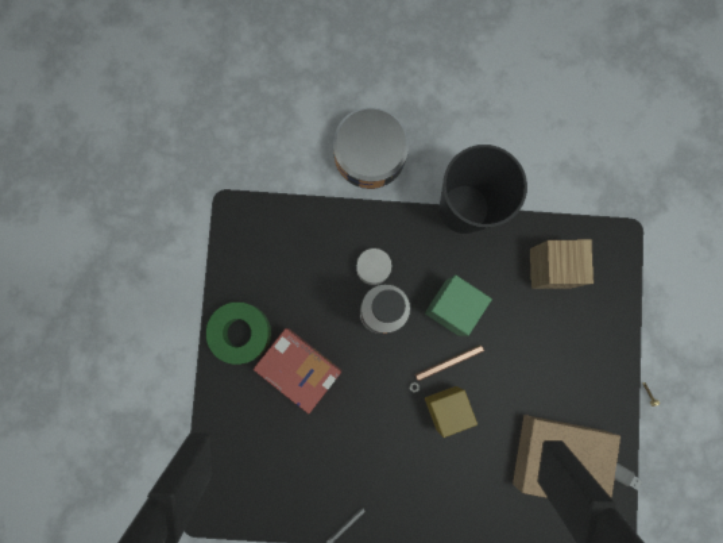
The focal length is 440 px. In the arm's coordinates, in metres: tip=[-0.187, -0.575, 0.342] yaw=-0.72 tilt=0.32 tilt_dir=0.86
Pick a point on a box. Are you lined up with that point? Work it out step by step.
Box: at (297, 370)
Spot straight below the gripper: (356, 372)
Error right in the image ≈ -0.064 m
Error up in the image ≈ 0.002 m
Image right, in the arm's axes = (cos(yaw), sin(yaw)) = (cos(-0.72), sin(-0.72)) = (0.752, -0.659)
Image up, in the arm's axes = (-sin(yaw), cos(yaw)) = (0.659, 0.752)
Move = error right · image right + error up · image up = -0.064 · (0.752, -0.659) + 0.002 · (0.659, 0.752) = (-0.047, 0.044) m
New position = tip + move = (-0.187, -0.575) + (-0.047, 0.044) = (-0.234, -0.531) m
Length of the move = √((-0.047)² + 0.044²) = 0.064 m
Lined up (within 0.02 m)? 0.064 ≥ 0.02, so no
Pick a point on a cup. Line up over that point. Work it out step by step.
Cup: at (482, 189)
Spot straight below the gripper: (356, 372)
Error right in the image ≈ 0.140 m
Error up in the image ≈ 0.213 m
Image right, in the arm's axes = (cos(yaw), sin(yaw)) = (cos(-0.72), sin(-0.72)) = (0.752, -0.659)
Image up, in the arm's axes = (-sin(yaw), cos(yaw)) = (0.659, 0.752)
Move = error right · image right + error up · image up = 0.140 · (0.752, -0.659) + 0.213 · (0.659, 0.752) = (0.246, 0.068) m
New position = tip + move = (-0.187, -0.575) + (0.246, 0.068) = (0.059, -0.507) m
Length of the move = √(0.246² + 0.068²) = 0.255 m
Already lined up (within 0.02 m)? 0.255 ≥ 0.02, so no
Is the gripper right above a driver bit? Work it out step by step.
Driver bit: at (449, 362)
Spot straight below the gripper: (356, 372)
Error right in the image ≈ 0.105 m
Error up in the image ≈ 0.014 m
Image right, in the arm's axes = (cos(yaw), sin(yaw)) = (cos(-0.72), sin(-0.72)) = (0.752, -0.659)
Image up, in the arm's axes = (-sin(yaw), cos(yaw)) = (0.659, 0.752)
Move = error right · image right + error up · image up = 0.105 · (0.752, -0.659) + 0.014 · (0.659, 0.752) = (0.088, -0.059) m
New position = tip + move = (-0.187, -0.575) + (0.088, -0.059) = (-0.099, -0.634) m
Length of the move = √(0.088² + (-0.059)²) = 0.106 m
Lined up (within 0.02 m)? 0.106 ≥ 0.02, so no
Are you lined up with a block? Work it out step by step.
Block: at (457, 305)
Spot straight below the gripper: (356, 372)
Error right in the image ≈ 0.104 m
Error up in the image ≈ 0.075 m
Image right, in the arm's axes = (cos(yaw), sin(yaw)) = (cos(-0.72), sin(-0.72)) = (0.752, -0.659)
Image up, in the arm's axes = (-sin(yaw), cos(yaw)) = (0.659, 0.752)
Move = error right · image right + error up · image up = 0.104 · (0.752, -0.659) + 0.075 · (0.659, 0.752) = (0.128, -0.012) m
New position = tip + move = (-0.187, -0.575) + (0.128, -0.012) = (-0.059, -0.587) m
Length of the move = √(0.128² + (-0.012)²) = 0.129 m
Lined up (within 0.02 m)? 0.129 ≥ 0.02, so no
